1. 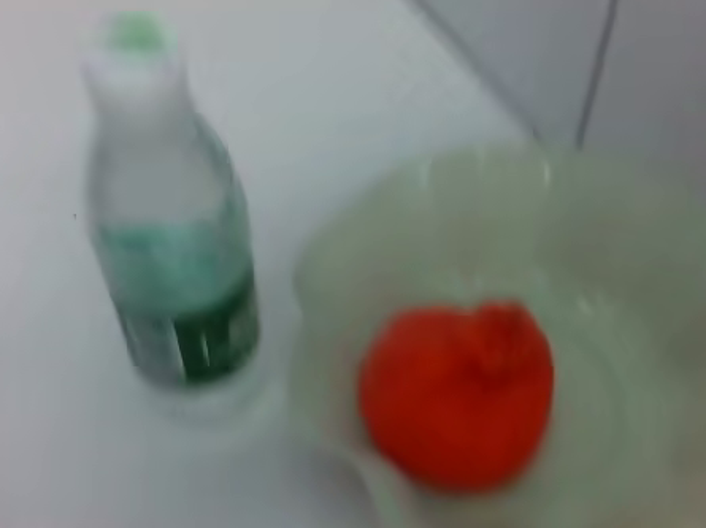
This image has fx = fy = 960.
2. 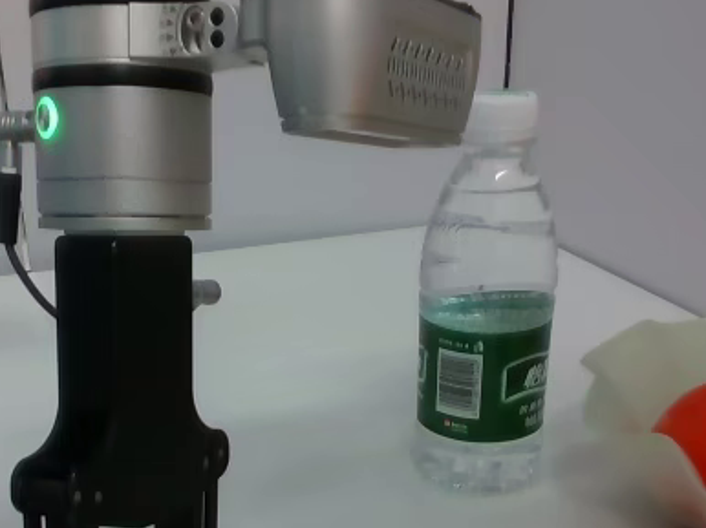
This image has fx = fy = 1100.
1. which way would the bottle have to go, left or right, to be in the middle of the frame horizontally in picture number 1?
Right
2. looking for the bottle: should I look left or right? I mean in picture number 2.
Right
